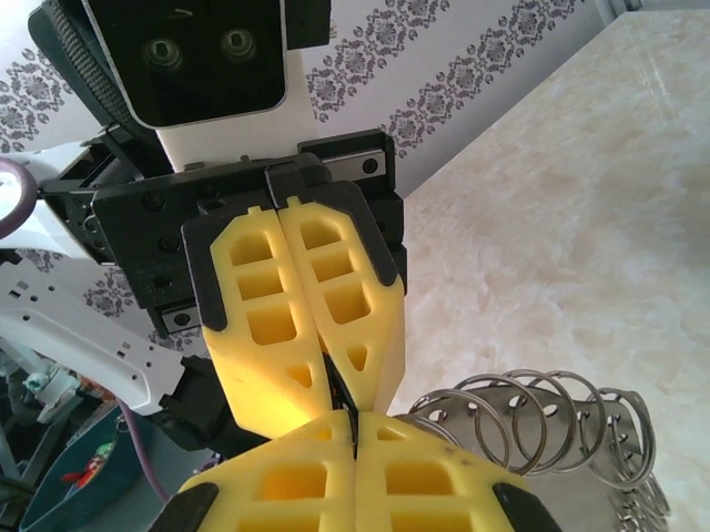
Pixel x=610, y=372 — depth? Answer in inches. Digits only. 12.7
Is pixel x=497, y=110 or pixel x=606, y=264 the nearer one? pixel x=606, y=264
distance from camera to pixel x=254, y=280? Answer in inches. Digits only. 4.4
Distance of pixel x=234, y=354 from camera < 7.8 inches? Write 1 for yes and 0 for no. 1
